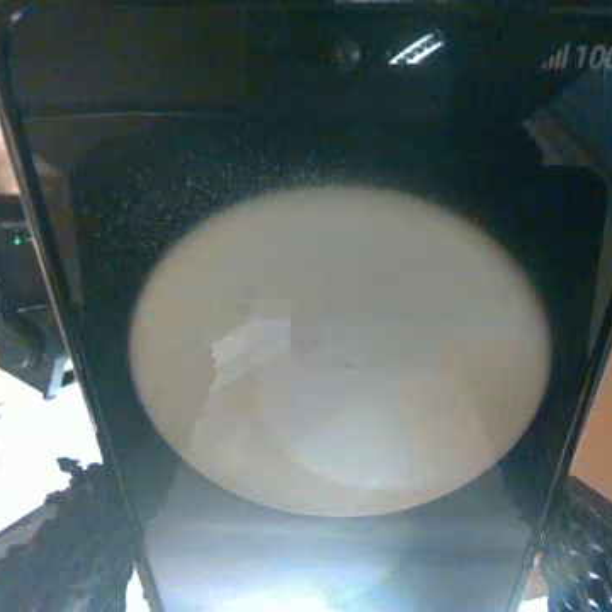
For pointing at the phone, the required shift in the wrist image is up.
